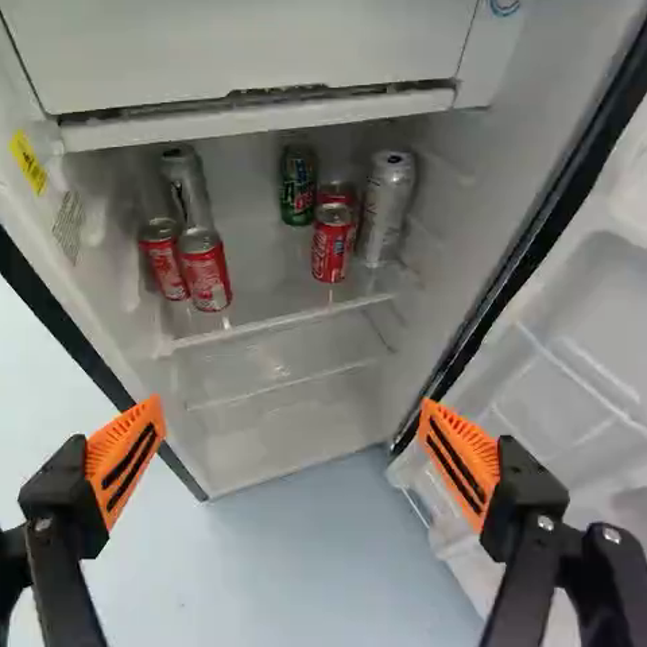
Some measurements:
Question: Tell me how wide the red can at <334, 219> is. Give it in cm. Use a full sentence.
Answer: The span of the red can at <334, 219> from edge to edge is 5.5 centimeters.

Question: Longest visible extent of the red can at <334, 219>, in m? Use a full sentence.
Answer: Physically, the red can at <334, 219> is about 0.112 meters in length.

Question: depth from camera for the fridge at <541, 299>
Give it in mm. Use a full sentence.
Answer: From the viewpoint of this photo, the fridge at <541, 299> is 268 millimeters away.

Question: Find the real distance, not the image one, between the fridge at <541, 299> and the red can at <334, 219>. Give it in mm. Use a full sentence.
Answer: As the crow flies, the fridge at <541, 299> to the red can at <334, 219> is 260 millimeters.

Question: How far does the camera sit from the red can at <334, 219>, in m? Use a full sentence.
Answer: From the viewpoint of this photo, the red can at <334, 219> is 0.436 meters away.

